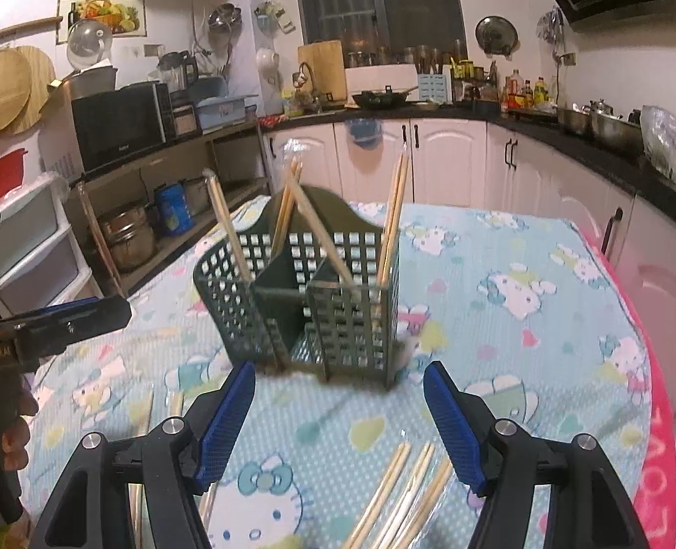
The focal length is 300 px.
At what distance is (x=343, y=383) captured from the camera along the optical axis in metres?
0.265

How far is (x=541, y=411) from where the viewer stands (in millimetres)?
197

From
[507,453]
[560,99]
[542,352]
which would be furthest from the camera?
[560,99]

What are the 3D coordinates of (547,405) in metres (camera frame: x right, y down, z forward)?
(0.183, 0.112, 0.199)

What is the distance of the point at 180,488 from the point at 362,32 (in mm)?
2437

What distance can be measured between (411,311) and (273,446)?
210 mm

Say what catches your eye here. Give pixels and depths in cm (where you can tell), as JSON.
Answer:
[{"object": "kitchen counter", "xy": [514, 115]}, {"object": "green utensil caddy", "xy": [312, 301], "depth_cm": 23.0}]

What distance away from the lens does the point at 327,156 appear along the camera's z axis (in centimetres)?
160.3

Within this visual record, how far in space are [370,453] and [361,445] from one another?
0.010m

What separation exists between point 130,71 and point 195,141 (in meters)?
0.620

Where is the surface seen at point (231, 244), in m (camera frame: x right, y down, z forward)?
(-0.109, -0.031, 0.296)

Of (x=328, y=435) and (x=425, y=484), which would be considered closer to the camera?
(x=425, y=484)

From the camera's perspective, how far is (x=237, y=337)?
0.285 m

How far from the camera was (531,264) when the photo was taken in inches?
15.32

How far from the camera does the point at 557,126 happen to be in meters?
0.738

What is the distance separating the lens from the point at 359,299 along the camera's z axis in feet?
0.714

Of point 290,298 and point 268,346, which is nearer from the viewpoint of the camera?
point 290,298

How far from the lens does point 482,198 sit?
1.511 m
